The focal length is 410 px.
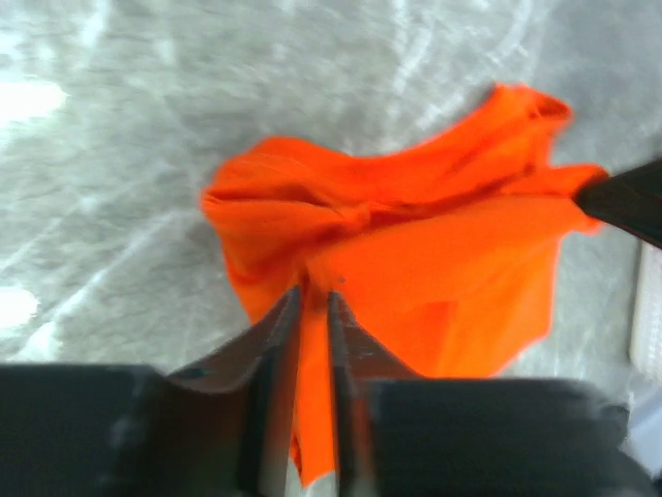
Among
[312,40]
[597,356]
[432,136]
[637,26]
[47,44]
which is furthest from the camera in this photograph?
[597,356]

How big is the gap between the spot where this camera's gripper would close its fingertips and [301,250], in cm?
4.9

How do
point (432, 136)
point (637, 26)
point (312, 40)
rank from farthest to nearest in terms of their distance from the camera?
point (637, 26) → point (432, 136) → point (312, 40)

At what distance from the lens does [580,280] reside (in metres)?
0.391

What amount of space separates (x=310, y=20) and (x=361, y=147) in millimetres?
71

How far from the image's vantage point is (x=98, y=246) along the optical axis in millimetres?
183

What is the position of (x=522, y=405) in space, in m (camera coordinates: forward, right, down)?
(0.032, 0.015, 0.012)

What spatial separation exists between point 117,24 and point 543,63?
279mm

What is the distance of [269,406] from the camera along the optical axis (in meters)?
0.080

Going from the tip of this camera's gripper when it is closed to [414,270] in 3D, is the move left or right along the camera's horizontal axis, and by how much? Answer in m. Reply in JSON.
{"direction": "right", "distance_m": 0.045}

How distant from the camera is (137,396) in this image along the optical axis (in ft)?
0.111

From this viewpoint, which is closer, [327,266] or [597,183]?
[327,266]

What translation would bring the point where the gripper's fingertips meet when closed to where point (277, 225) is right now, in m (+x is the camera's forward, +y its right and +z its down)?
(0.038, -0.018, -0.030)

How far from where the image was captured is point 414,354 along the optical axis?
26.7cm

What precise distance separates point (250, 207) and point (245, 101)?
0.057 m

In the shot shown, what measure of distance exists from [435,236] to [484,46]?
0.496 feet

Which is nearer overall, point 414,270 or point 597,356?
point 414,270

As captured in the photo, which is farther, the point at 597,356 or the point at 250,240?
the point at 597,356

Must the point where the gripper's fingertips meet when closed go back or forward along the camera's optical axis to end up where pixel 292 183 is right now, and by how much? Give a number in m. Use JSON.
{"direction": "forward", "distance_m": 0.053}

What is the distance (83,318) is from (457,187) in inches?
8.74

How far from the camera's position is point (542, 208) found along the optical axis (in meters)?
0.223

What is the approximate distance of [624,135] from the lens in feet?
1.203

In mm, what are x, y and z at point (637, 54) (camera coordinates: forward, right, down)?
(346, 266, -170)

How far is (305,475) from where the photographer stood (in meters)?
0.253

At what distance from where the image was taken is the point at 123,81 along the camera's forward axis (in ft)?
0.565

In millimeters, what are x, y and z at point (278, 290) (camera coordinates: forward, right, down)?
(202, -25, 20)

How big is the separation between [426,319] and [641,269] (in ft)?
1.100
